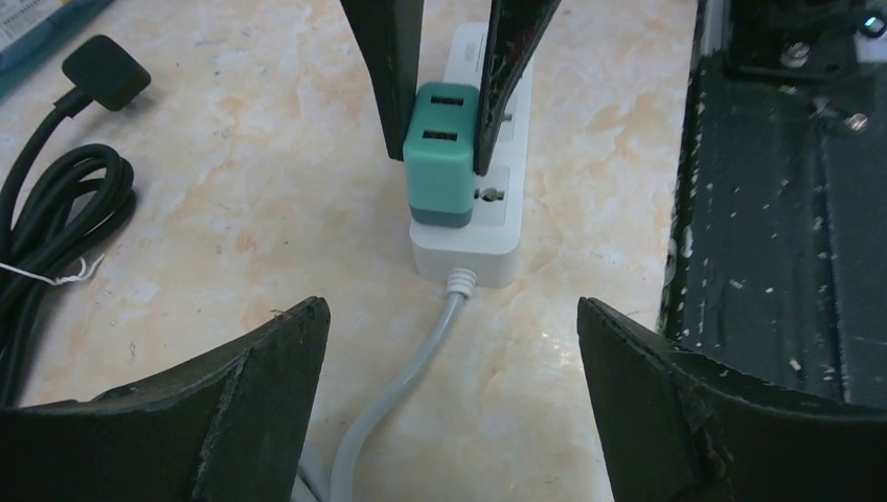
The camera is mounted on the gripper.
(1) Which of the teal plug at x=438, y=145 or the white power strip would a wiper moving downward from the image's top border reach sooner?
Solution: the teal plug
(2) From the camera's view, is the claim 'the white power strip is not left of the black plug at x=109, y=77' mistaken?
Solution: no
(3) If the black plug at x=109, y=77 were in the middle of the frame, which direction, left or right, would the camera turn to put the white power strip there instead?
Solution: right
(4) Dragging both straight at the camera, does the teal plug at x=438, y=145 reach it after the black plug at x=109, y=77?
Solution: no
(5) If a horizontal line swept up the image from its bottom edge, which would it touch first, the white power strip or the teal plug at x=438, y=145?
Solution: the white power strip
